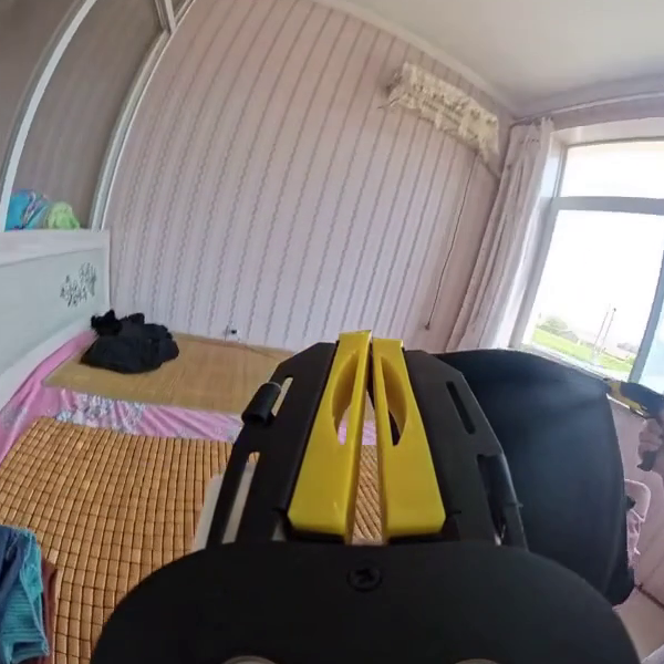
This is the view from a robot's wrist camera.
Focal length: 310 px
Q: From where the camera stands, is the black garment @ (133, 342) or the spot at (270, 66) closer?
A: black garment @ (133, 342)
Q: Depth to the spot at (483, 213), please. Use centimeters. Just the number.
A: 234.7
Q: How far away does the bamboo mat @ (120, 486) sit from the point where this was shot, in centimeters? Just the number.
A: 66.4
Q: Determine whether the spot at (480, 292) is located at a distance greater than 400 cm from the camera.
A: nope
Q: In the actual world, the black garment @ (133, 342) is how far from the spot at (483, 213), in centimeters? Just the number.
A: 267.9
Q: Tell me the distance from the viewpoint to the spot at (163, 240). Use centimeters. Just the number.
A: 176.1
